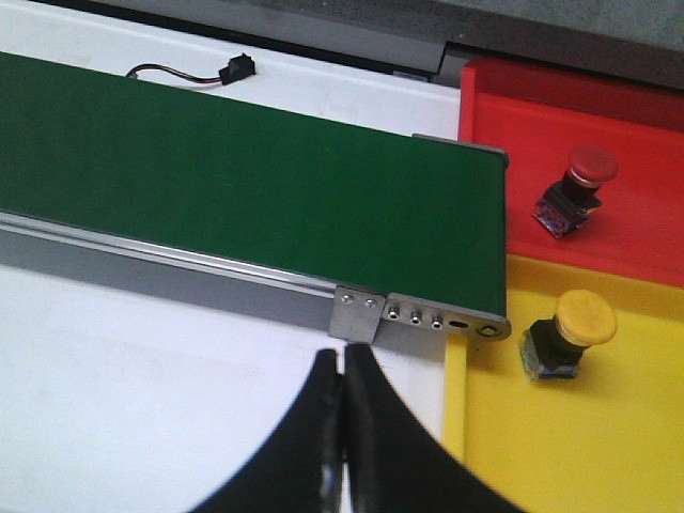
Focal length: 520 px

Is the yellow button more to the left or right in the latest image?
right
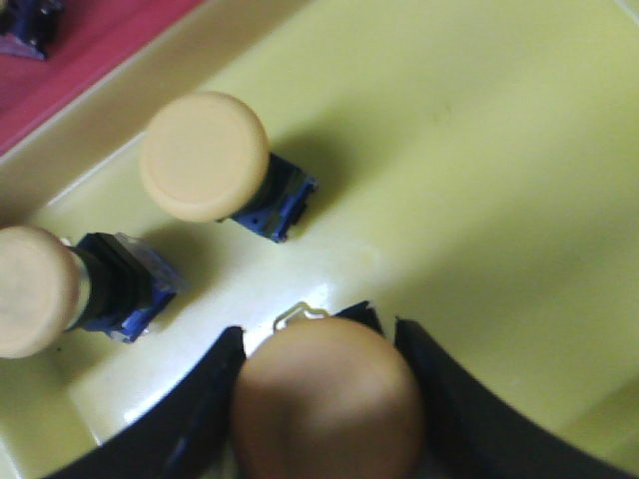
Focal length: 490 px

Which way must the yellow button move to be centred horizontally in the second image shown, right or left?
right
